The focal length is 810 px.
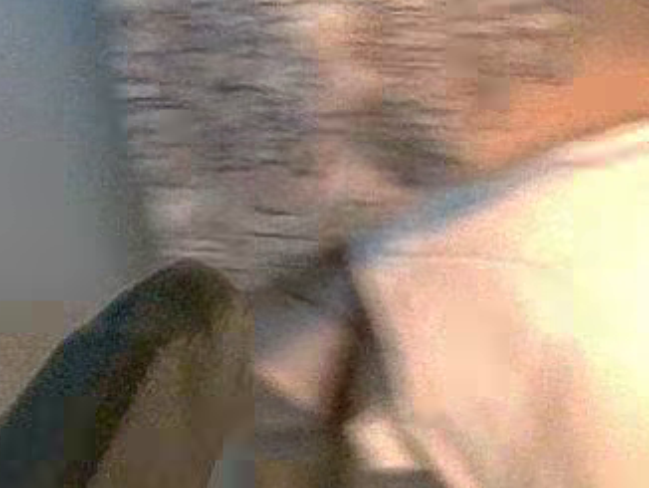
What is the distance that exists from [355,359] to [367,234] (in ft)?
0.244

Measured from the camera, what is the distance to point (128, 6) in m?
0.340

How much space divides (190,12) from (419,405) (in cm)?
20.1

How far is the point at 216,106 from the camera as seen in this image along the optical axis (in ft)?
1.151

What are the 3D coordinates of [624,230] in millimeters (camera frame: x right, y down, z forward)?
(145, -7, 375)

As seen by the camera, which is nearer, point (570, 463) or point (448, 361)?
point (570, 463)

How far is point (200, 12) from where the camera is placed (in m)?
0.340

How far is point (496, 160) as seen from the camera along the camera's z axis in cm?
39.0

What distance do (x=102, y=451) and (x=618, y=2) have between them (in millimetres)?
417

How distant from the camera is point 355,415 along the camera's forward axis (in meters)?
0.428

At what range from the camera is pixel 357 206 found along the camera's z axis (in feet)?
1.229

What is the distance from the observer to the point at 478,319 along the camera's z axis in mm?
378

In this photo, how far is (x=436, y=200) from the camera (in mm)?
392

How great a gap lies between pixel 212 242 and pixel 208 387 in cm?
29.0

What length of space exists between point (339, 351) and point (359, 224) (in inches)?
3.23

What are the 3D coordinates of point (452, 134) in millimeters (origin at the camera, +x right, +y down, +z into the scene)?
(61, -52, 377)

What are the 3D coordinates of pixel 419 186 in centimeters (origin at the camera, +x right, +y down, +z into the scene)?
(4.5, -2.8, 38.2)

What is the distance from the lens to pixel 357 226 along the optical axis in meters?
0.381

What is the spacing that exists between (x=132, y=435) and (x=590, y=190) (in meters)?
0.363

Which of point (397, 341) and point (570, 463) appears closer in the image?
point (570, 463)
